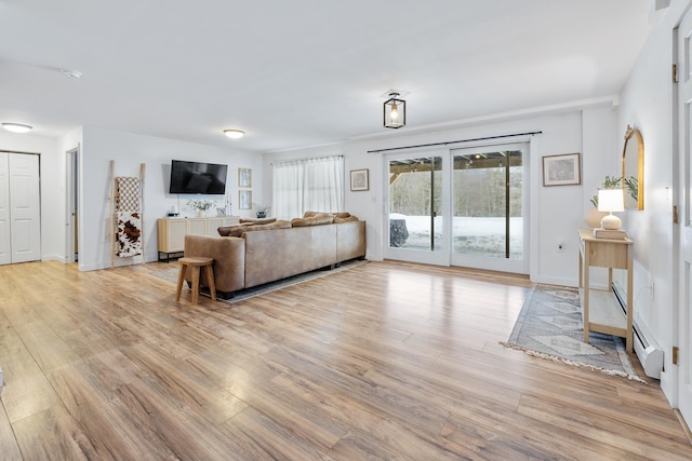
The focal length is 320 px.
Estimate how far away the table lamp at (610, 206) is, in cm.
263.5
